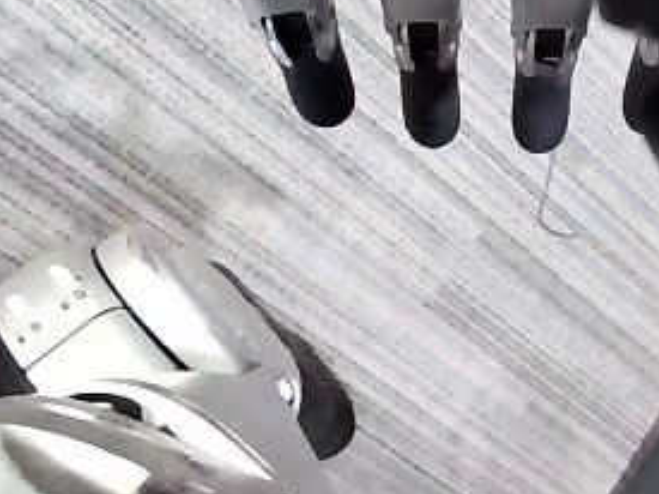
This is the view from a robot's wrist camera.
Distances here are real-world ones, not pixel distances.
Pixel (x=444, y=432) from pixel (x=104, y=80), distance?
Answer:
37.5 cm
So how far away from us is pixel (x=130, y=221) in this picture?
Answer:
58.9 cm
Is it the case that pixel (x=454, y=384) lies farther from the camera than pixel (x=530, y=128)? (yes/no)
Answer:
yes
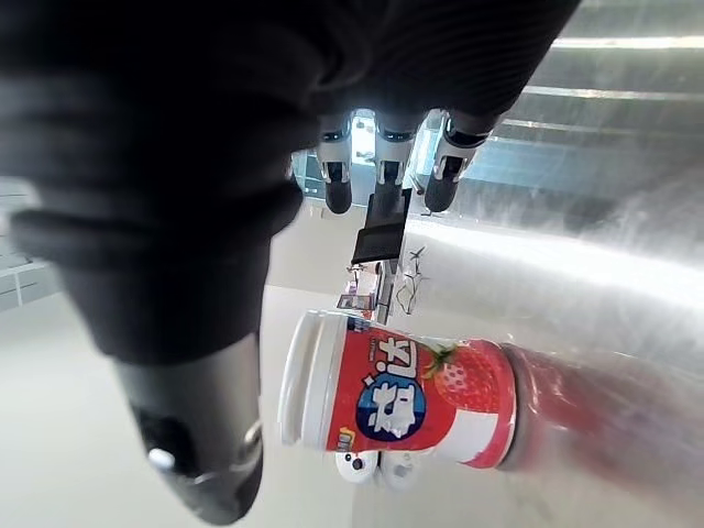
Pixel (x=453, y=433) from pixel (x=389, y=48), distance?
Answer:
13.6 cm
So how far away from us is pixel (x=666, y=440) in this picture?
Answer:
10.6 cm
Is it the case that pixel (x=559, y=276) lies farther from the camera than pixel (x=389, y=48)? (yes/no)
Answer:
yes
